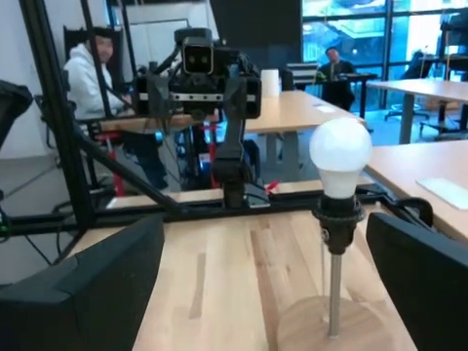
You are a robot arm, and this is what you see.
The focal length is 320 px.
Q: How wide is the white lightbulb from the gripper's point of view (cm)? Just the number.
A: 5.3
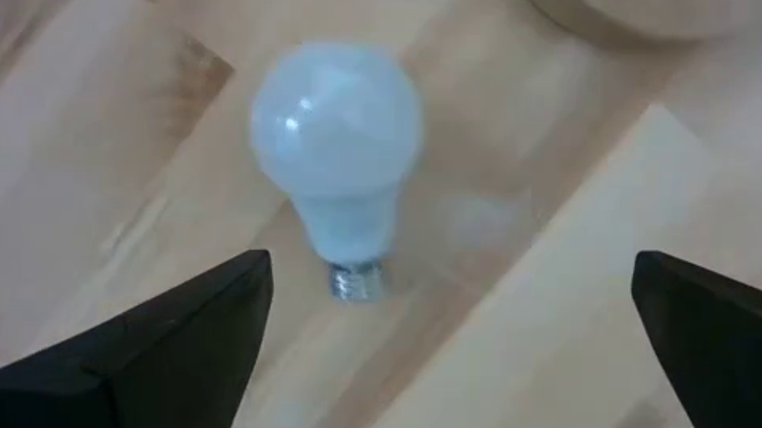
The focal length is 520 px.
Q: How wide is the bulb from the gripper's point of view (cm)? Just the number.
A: 4.7
